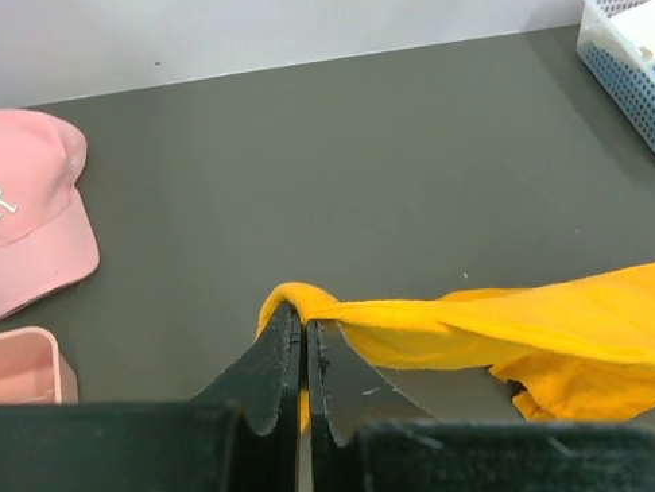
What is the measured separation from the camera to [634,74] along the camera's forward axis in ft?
2.38

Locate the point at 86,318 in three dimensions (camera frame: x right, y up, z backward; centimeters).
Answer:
(-26.6, -8.0, -56.7)

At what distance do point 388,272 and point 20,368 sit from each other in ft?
1.34

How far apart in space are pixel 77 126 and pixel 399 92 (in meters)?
0.46

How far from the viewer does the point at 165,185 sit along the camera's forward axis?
0.67 m

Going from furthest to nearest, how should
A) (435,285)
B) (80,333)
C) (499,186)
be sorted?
1. (499,186)
2. (435,285)
3. (80,333)

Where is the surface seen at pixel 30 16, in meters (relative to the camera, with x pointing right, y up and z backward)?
(-0.361, 0.279, -0.617)

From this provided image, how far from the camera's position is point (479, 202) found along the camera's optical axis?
2.266 ft

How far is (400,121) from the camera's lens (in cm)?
75.4

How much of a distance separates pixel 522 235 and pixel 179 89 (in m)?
0.51

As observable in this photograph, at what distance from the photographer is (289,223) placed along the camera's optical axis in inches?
25.67

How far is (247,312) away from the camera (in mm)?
588

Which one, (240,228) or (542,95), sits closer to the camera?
(240,228)

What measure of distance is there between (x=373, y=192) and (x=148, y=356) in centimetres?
34.1

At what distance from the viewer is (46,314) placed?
566 mm

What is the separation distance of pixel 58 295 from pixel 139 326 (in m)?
0.10

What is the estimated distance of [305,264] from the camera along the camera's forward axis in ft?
2.05

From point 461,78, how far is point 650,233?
340 millimetres

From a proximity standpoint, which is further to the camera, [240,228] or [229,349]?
[240,228]

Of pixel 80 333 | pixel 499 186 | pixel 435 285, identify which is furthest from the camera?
pixel 499 186

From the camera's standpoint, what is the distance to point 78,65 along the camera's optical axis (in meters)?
0.69

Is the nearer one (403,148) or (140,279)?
(140,279)

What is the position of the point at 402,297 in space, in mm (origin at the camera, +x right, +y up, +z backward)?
(86, -59, -613)
